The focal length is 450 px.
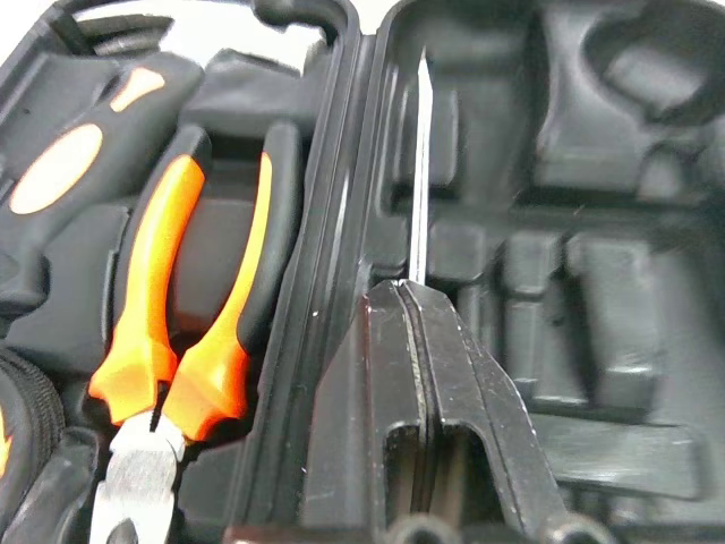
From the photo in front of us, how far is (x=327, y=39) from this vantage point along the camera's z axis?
0.182 meters

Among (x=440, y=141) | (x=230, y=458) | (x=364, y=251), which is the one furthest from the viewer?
(x=440, y=141)

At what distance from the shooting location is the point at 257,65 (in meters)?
0.172

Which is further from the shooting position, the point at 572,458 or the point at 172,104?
the point at 172,104

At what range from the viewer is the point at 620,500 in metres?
0.111

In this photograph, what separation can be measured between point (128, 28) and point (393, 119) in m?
0.124

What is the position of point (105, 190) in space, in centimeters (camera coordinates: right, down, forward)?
(-8.4, -2.8, 14.8)

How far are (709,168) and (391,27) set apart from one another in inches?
4.75

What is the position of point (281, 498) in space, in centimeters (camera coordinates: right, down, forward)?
(-1.8, 5.2, 10.4)

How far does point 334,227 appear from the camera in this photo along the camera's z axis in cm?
13.4

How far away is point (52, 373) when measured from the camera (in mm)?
127

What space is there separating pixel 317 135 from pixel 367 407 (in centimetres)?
10.9

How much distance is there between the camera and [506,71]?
0.580 feet

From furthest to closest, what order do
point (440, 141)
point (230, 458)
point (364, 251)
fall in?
point (440, 141) → point (364, 251) → point (230, 458)

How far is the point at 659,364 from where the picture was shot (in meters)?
0.115

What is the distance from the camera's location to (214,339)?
120 mm

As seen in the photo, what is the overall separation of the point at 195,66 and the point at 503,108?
0.118 metres

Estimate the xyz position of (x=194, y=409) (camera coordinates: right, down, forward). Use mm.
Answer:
(-42, 35, 114)

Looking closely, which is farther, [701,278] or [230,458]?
[701,278]

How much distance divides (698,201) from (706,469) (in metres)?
0.084

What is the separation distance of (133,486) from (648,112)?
0.199 m

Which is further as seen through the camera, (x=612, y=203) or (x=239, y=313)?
(x=612, y=203)

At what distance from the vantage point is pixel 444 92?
17.1 cm
